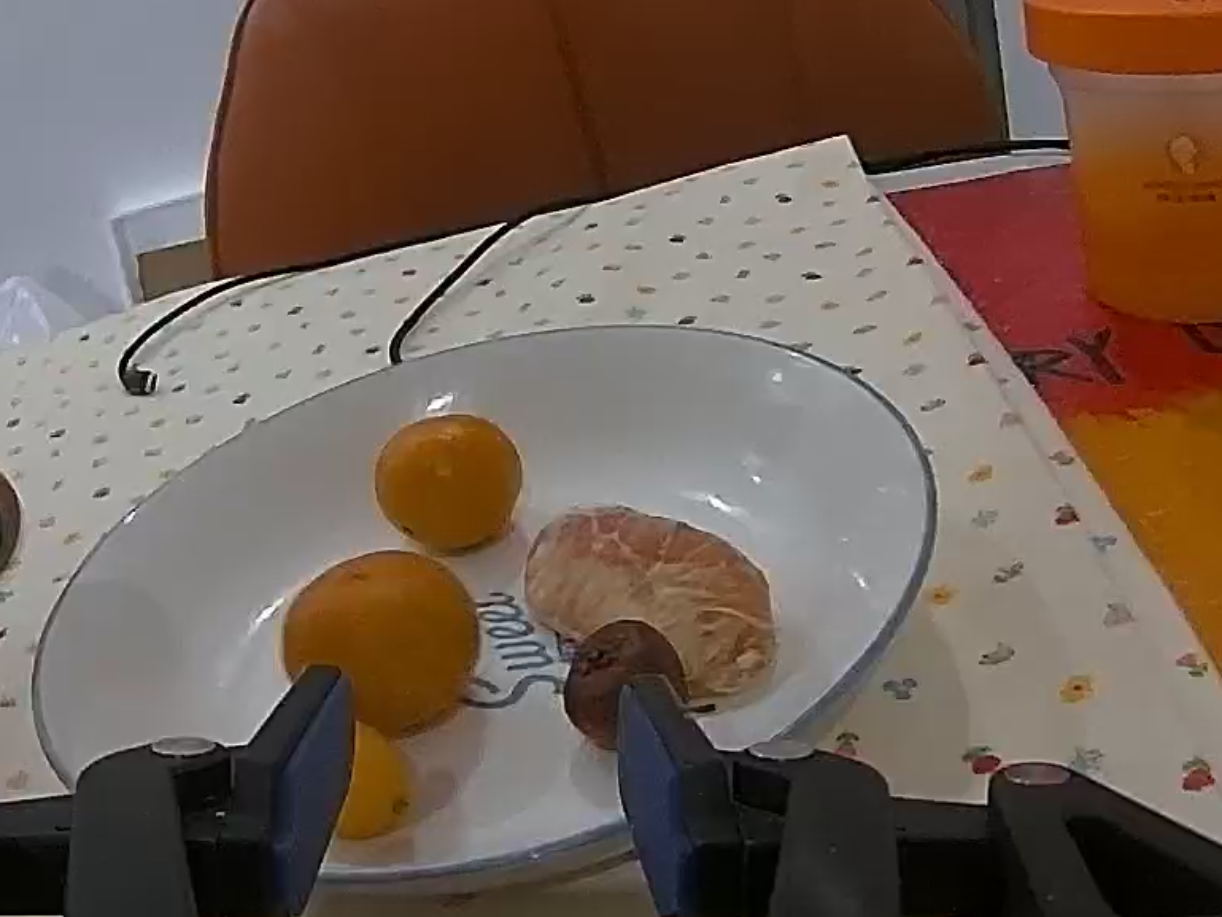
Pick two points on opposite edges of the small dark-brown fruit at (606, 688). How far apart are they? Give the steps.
Actual span ~ 2.5 cm
Edges: (569, 716), (670, 642)
Apparent span = sqrt((670 - 569)**2 + (716 - 642)**2) = 125 px
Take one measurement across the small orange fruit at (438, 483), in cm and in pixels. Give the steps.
Actual span ~ 3.8 cm
Edges: (375, 483), (522, 483)
Apparent span = 522 - 375 = 147 px
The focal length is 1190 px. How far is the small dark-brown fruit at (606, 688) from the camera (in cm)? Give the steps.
Distance from the camera = focal length * actual span / apparent span = 1190 * 2.5 / 125 = 23.8 cm
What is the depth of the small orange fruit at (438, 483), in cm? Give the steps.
Distance from the camera = focal length * actual span / apparent span = 1190 * 3.8 / 147 = 30.8 cm
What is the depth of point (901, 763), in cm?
22.0
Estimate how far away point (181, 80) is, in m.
1.74
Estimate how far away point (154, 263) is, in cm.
182.4
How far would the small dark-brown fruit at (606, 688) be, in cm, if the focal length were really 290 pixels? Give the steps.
Distance from the camera = focal length * actual span / apparent span = 290 * 2.5 / 125 = 5.8 cm
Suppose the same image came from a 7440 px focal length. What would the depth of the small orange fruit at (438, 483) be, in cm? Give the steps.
Distance from the camera = focal length * actual span / apparent span = 7440 * 3.8 / 147 = 192.3 cm
